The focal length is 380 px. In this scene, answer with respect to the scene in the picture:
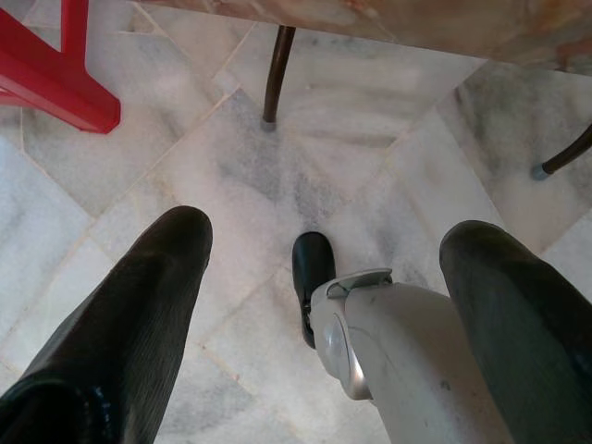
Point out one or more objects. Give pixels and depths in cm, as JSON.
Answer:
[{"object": "red stool leg", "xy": [55, 74], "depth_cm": 49.5}, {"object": "grey-veined marble floor", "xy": [185, 167], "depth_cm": 64.5}]

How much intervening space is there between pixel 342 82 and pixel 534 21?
352mm

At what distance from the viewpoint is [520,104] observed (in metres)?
0.664

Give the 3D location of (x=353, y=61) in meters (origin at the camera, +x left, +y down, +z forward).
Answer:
(-0.096, -0.281, 0.649)

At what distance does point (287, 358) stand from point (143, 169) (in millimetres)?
411

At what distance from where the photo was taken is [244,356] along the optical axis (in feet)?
2.144

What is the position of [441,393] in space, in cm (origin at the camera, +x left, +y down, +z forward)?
(-5.7, 6.8, 14.9)

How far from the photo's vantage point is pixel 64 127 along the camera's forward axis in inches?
25.03

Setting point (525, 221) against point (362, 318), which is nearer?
point (362, 318)

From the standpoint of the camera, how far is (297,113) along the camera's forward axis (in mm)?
648

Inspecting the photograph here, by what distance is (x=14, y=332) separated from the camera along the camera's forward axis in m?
0.646

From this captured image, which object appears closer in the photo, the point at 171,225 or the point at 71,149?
the point at 171,225

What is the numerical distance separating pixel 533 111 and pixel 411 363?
0.666 metres

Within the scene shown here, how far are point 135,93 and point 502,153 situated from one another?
65.3 cm

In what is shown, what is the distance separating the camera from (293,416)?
2.155 feet

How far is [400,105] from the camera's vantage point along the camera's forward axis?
2.152 ft

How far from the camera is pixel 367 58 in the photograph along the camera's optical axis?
2.134 ft

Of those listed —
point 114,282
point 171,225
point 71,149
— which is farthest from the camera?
point 71,149
